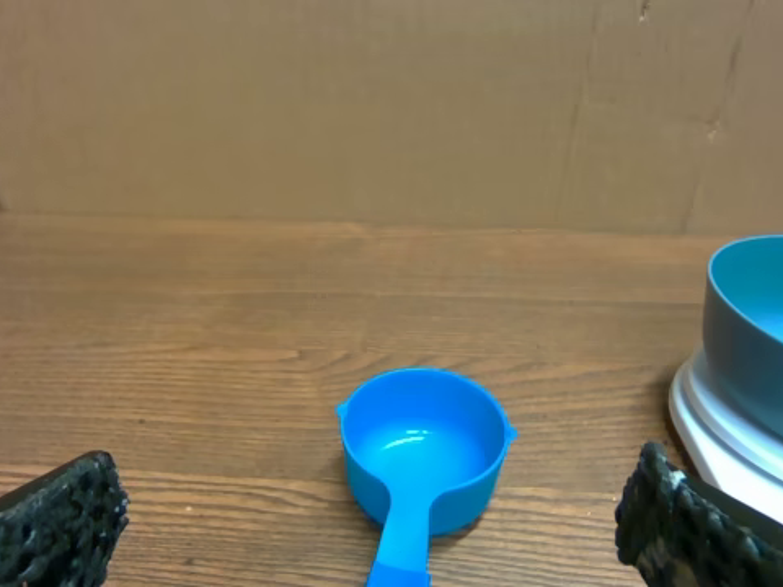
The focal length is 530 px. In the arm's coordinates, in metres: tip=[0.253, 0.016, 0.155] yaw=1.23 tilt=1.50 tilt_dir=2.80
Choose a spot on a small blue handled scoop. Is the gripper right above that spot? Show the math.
Small blue handled scoop: pixel (429, 434)
Spot straight below the gripper: below the image
Error right in the image ≈ 0.033 m
Error up in the image ≈ 0.169 m
Image right, in the arm's axes = (cos(yaw), sin(yaw)) = (cos(1.23), sin(1.23)) = (0.334, 0.942)
Image up, in the arm's axes = (-sin(yaw), cos(yaw)) = (-0.942, 0.334)
Move = error right · image right + error up · image up = 0.033 · (0.334, 0.942) + 0.169 · (-0.942, 0.334) = (-0.148, 0.088) m
Goal = tip + move = (0.253, 0.016) + (-0.148, 0.088) = (0.105, 0.104) m
Length of the move = √((-0.148)² + 0.088²) = 0.172 m
Lined up (within 0.02 m)? 0.172 ≥ 0.02, so no
